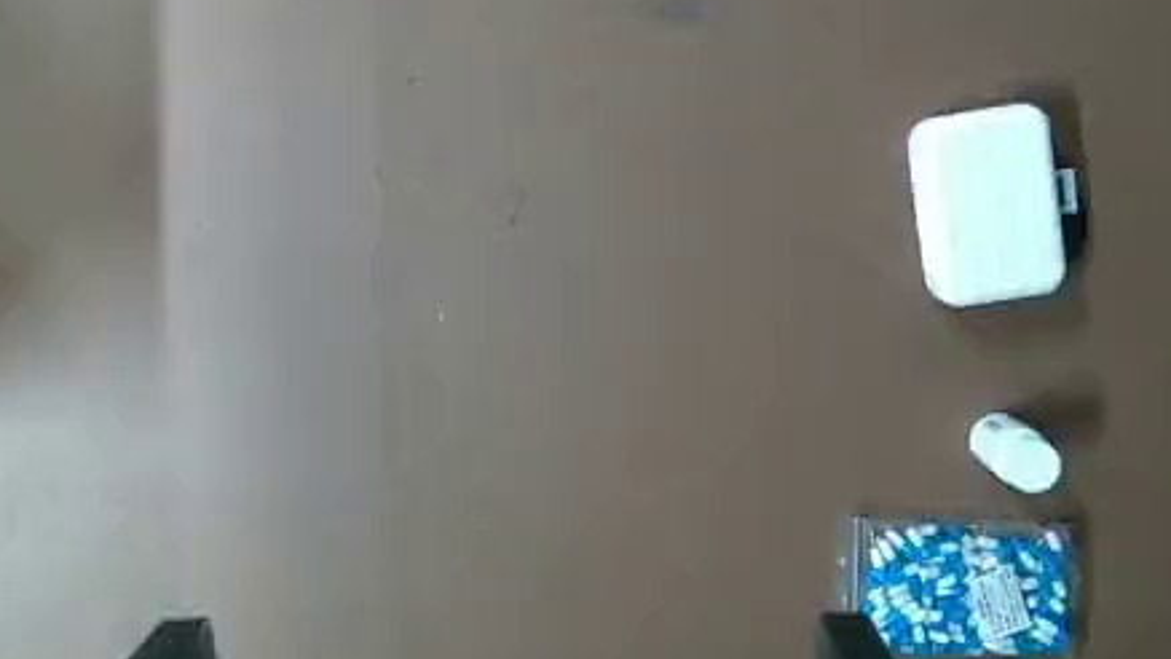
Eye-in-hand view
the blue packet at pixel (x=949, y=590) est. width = 3 in.
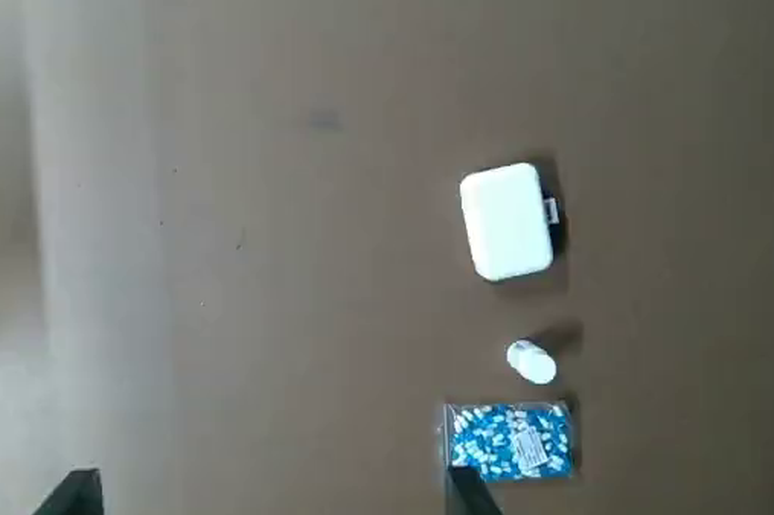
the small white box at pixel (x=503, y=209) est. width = 3 in.
